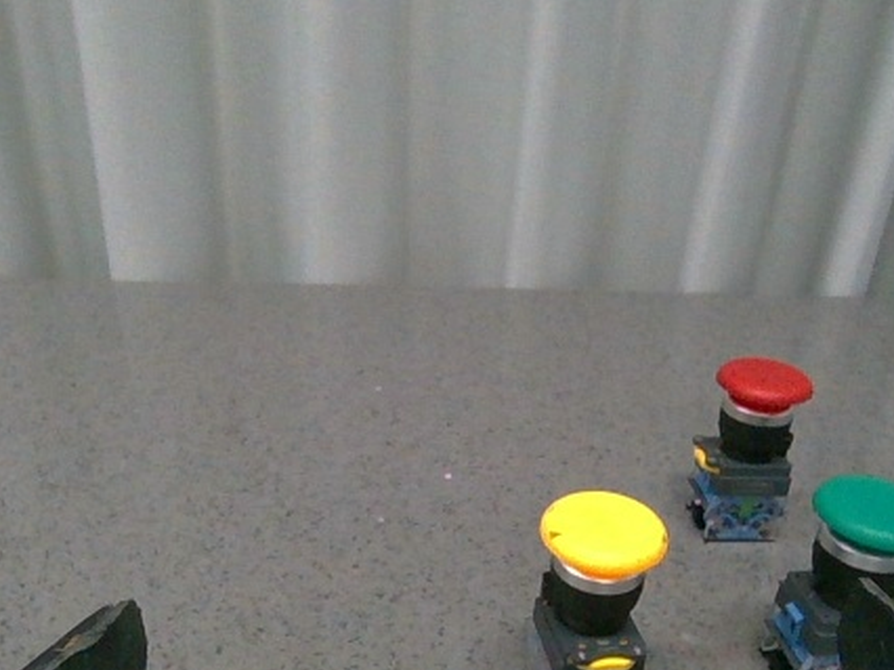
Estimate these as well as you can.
Input: Depth comparison between the yellow cap seen at (x=603, y=536) and the red-capped button seen at (x=762, y=385): which is farther?
Output: the red-capped button
Input: With the gripper opened to 90 mm, will the red-capped button seen at (x=762, y=385) fit between the fingers?
Output: yes
Input: Would a 60 mm slot accommodate the yellow cap seen at (x=603, y=536) widthwise?
Output: yes
